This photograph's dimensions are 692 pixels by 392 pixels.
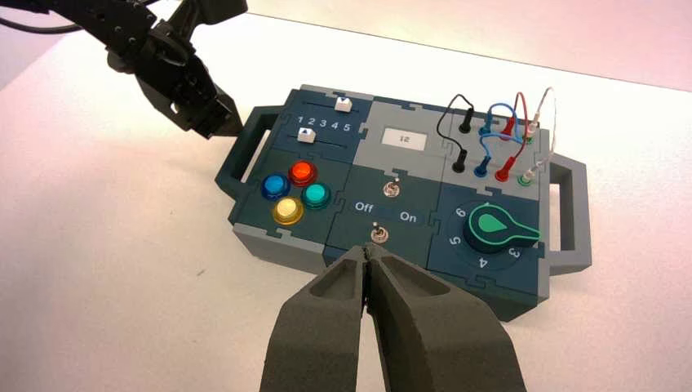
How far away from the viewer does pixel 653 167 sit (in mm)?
467

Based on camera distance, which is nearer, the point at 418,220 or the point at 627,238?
the point at 418,220

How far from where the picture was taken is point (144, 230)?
1.589ft

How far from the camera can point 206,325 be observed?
41.3cm

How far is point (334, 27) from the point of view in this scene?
674 millimetres

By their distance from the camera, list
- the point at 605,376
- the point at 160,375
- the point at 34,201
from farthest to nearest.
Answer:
1. the point at 34,201
2. the point at 160,375
3. the point at 605,376

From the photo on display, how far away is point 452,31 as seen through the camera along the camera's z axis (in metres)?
0.594

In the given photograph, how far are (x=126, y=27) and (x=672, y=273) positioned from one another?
2.014 ft

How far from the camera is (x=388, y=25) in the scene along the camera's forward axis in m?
0.629

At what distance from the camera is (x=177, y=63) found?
32.1cm

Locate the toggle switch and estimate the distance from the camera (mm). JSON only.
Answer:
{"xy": [378, 235], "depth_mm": 360}

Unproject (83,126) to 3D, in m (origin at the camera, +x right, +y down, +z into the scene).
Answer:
(-0.452, -0.116, 0.596)

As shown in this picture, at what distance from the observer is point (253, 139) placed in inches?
17.31

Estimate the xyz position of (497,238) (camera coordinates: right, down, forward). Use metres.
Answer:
(0.145, 0.043, 0.329)

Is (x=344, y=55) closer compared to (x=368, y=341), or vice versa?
(x=368, y=341)

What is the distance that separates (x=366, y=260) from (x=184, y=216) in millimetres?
437

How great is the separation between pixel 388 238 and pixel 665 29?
50.0cm

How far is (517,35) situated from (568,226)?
0.346 metres
